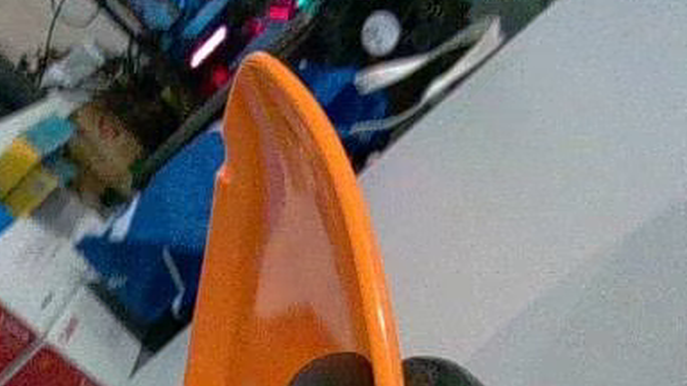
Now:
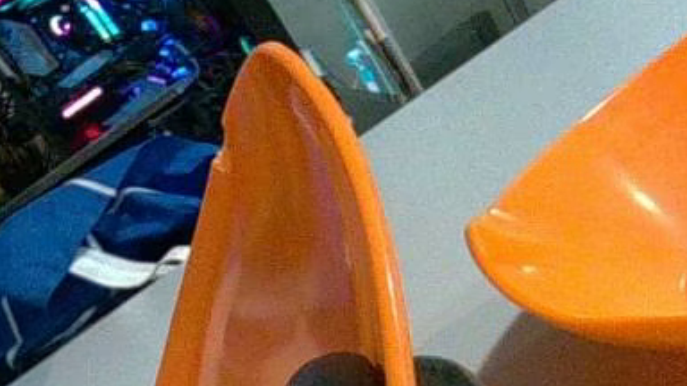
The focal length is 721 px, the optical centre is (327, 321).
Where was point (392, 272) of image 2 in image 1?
moved
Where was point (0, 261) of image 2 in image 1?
[156, 216]
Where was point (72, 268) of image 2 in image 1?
hidden
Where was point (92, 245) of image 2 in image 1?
hidden
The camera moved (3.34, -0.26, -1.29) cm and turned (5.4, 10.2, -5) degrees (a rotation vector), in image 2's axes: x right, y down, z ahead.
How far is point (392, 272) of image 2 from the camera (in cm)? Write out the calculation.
In image 1: it moved, so can't triangulate
Estimated depth ≈ 8.4 cm
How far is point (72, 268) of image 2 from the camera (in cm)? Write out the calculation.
In image 1: hidden, so can't triangulate
Estimated depth ≈ 77.6 cm
